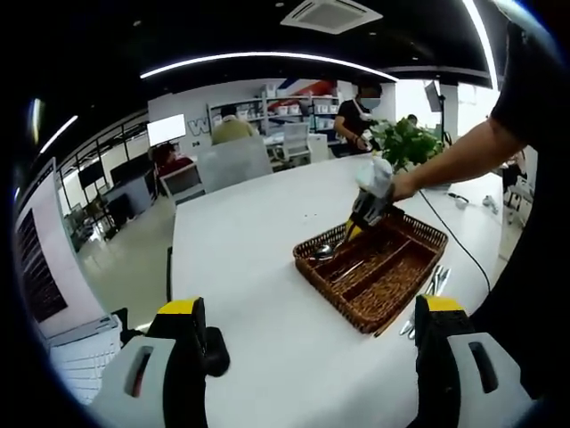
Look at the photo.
- distance camera to the tray located at 405,299 (millimetres): 302
- distance from camera to the green plant located at 405,138 (millimetres): 716
- point 320,118 or point 215,188 in front: point 215,188
